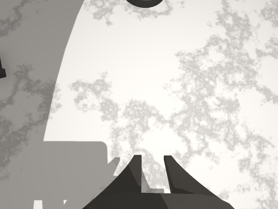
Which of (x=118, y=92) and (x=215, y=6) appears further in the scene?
(x=215, y=6)

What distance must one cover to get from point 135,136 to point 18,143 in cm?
17.7

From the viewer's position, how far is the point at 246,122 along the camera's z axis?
0.938 ft

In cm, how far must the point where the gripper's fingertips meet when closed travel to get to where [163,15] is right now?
28.0

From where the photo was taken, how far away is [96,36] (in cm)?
30.4

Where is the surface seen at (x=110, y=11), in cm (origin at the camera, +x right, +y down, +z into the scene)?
(-5.4, -17.5, 31.8)

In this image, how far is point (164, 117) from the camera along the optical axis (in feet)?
0.916

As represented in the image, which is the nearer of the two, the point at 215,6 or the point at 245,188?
the point at 245,188

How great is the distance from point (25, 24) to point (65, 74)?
121mm

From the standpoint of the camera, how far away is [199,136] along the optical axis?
10.85 inches

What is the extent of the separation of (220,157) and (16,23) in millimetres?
417

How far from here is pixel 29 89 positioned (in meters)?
0.275

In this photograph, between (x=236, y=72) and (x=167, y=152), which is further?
(x=236, y=72)

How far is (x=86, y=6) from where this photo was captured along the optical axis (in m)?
0.317

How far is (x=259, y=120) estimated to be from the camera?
0.945 feet

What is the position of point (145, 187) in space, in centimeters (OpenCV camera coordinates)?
(1.0, 12.5, 25.3)

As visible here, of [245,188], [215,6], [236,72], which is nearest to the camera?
[245,188]

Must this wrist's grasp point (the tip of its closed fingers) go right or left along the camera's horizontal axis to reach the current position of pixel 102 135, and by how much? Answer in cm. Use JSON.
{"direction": "left", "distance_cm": 7.0}

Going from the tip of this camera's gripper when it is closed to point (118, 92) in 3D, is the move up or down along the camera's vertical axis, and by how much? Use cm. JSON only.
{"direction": "up", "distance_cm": 6.6}

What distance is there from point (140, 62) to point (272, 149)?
0.860 feet

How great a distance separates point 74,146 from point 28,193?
0.288ft

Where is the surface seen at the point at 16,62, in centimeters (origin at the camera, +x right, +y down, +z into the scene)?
(-20.7, -7.1, 28.4)

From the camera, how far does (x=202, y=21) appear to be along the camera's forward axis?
32.5 cm

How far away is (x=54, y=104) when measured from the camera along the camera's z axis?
0.272 meters

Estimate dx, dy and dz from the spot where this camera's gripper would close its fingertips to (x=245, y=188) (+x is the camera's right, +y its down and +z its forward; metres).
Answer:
(0.154, 0.085, 0.117)

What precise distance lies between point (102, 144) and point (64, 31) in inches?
8.37

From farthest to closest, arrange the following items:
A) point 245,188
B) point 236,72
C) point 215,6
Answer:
point 215,6 > point 236,72 > point 245,188
